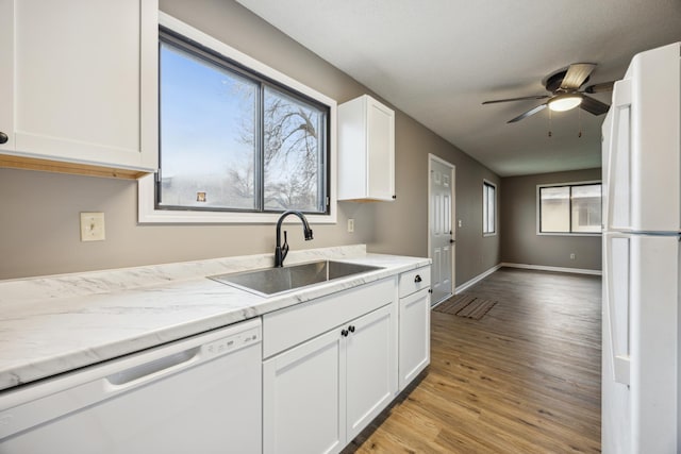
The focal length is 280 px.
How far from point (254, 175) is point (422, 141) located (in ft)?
8.40

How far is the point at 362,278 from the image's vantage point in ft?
4.69

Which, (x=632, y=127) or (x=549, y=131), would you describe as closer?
(x=632, y=127)

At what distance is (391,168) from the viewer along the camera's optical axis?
7.70ft

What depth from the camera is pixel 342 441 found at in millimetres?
1345

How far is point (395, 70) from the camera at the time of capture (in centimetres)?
236

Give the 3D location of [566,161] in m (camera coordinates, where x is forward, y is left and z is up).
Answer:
(5.54, -4.51, 1.32)

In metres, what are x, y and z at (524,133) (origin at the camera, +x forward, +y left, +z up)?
(3.89, -2.58, 1.31)

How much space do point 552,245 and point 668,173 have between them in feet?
24.3

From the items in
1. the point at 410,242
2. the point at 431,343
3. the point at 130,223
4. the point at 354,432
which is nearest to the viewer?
the point at 130,223

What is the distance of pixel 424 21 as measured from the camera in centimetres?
177

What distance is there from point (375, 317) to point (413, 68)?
80.1 inches

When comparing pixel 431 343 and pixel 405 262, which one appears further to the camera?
pixel 431 343

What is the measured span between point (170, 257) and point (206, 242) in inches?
7.3

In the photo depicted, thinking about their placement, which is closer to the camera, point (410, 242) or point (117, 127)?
point (117, 127)

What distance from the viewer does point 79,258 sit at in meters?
1.08

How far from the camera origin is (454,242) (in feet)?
14.6

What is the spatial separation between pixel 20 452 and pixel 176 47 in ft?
5.38

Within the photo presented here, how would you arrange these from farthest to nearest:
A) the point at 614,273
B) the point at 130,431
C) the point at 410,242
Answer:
the point at 410,242 → the point at 614,273 → the point at 130,431

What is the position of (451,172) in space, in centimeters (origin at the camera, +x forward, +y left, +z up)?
(442, -177, 87)

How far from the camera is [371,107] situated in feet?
6.94

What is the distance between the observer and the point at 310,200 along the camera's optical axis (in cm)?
217

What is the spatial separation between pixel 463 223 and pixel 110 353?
502cm
